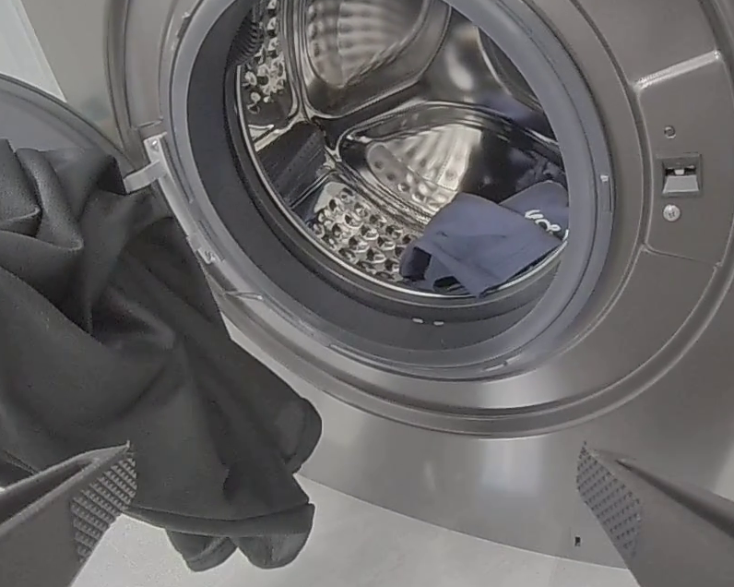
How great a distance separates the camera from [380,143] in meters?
0.634

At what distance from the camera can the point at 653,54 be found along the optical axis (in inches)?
6.86

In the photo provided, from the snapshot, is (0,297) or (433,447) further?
(433,447)

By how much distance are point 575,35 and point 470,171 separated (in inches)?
17.42

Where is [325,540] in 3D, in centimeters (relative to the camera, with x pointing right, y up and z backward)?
(-5.2, -32.7, -60.8)

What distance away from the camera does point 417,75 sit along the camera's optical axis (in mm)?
520

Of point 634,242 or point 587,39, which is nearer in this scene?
point 587,39

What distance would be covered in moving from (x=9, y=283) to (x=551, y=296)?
27.4cm

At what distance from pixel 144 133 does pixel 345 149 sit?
0.338 meters

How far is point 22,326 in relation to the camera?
14.7cm

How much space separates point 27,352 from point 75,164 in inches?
3.71

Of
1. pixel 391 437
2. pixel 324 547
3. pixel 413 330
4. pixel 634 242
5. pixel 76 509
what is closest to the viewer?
pixel 76 509

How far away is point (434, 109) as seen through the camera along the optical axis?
55.0cm

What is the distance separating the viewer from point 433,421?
0.428 meters

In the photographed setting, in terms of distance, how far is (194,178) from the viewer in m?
0.372

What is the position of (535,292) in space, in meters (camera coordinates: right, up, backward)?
(0.126, -0.001, -0.353)

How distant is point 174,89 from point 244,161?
0.112 metres

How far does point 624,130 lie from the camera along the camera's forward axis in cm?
20.2

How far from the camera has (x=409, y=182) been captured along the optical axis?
0.666m

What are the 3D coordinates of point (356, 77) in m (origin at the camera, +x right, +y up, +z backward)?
(-0.012, 0.273, -0.567)

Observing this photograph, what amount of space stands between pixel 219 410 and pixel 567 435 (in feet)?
0.852

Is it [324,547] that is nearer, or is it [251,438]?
[251,438]

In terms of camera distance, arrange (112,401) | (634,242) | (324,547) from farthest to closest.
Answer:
(324,547) > (634,242) > (112,401)
